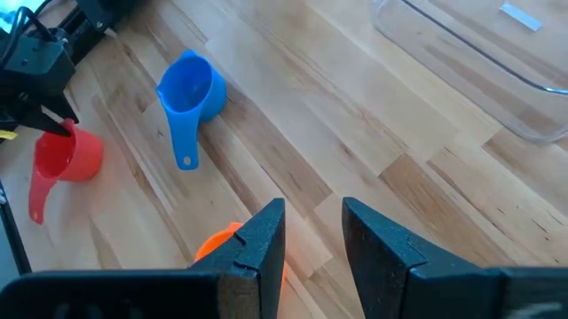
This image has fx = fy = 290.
Is the x-value of the blue cup at [191, 84] larger than that of the red cup at [75, 155] in the image?
A. yes
B. no
Answer: A.
Which would survive longer if the image were gradually cropped from the right: the red cup at [75, 155] or the blue cup at [191, 84]?
A. the blue cup
B. the red cup
Answer: B.
If the picture loses rows of pixels from its top, does the red cup at [75, 155] outlast the blue cup at [191, 84]?
A. yes
B. no
Answer: A.
In a y-up frame laid over the photo, is the y component of the offset vector from the blue cup at [191, 84] toward the red cup at [75, 155] positive or negative?
A. negative
B. positive
Answer: A.
